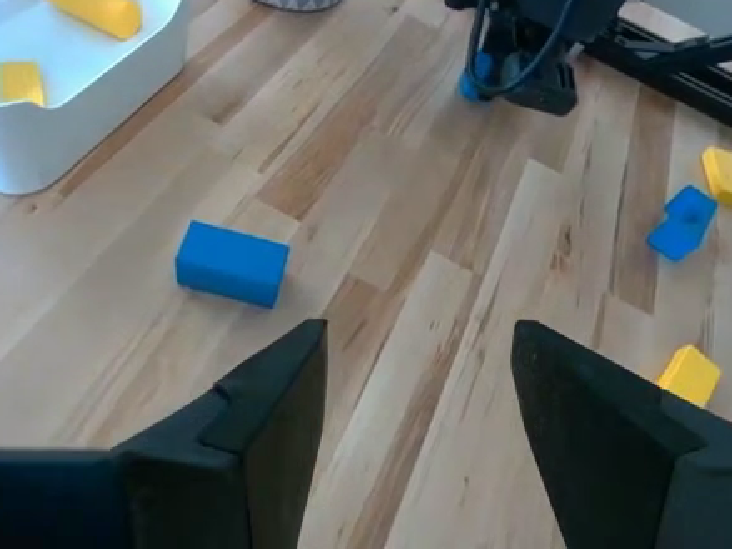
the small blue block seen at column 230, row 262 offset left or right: 9.8 cm to the left
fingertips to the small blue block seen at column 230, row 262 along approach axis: 19.7 cm
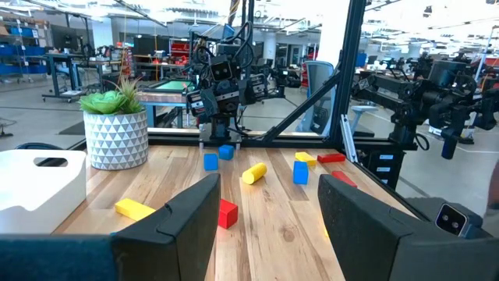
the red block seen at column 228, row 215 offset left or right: 4.7 cm to the left
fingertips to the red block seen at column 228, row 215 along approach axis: 23.5 cm
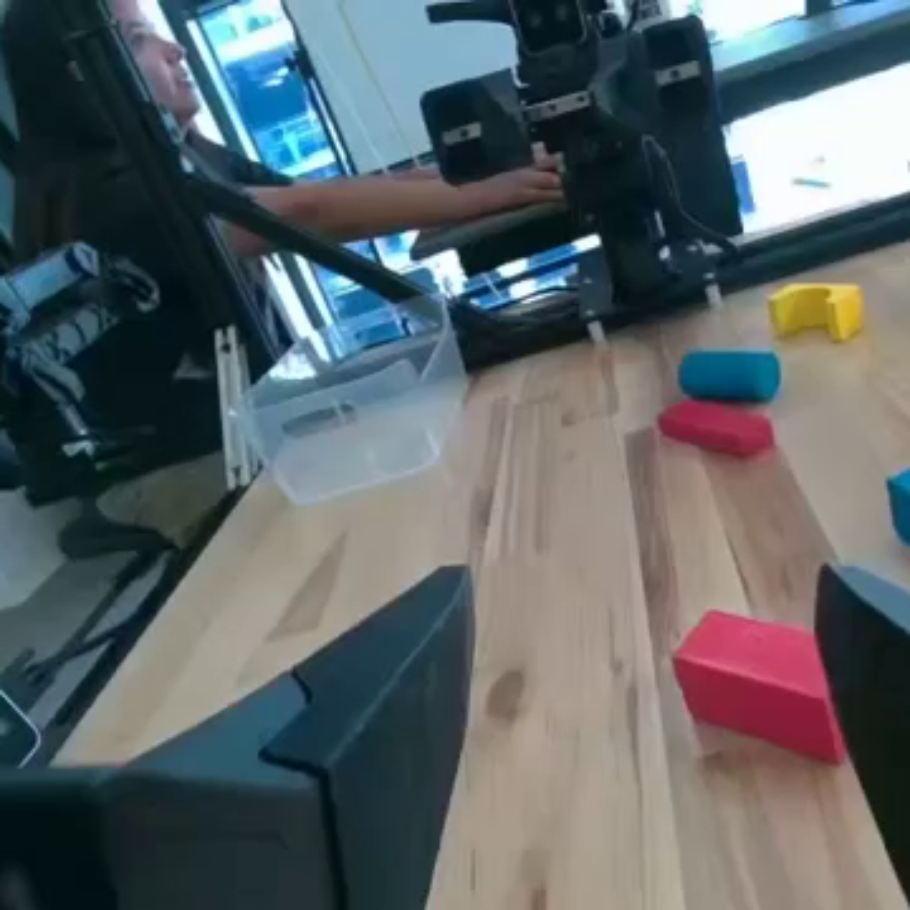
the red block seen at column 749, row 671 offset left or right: 4.8 cm to the right
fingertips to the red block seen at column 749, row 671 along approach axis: 14.1 cm
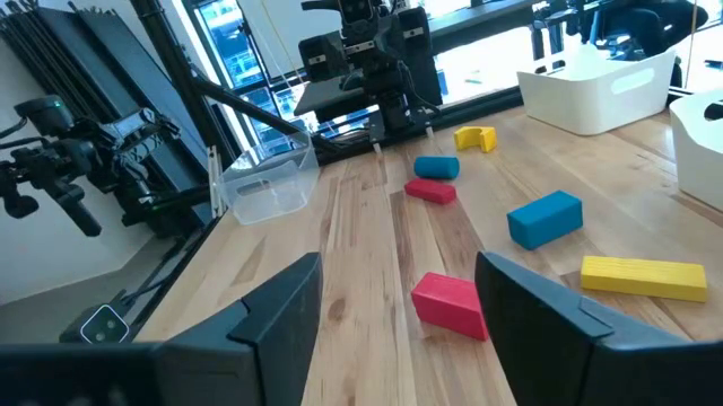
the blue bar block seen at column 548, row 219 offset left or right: 15.2 cm to the right
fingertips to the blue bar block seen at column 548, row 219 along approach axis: 21.0 cm
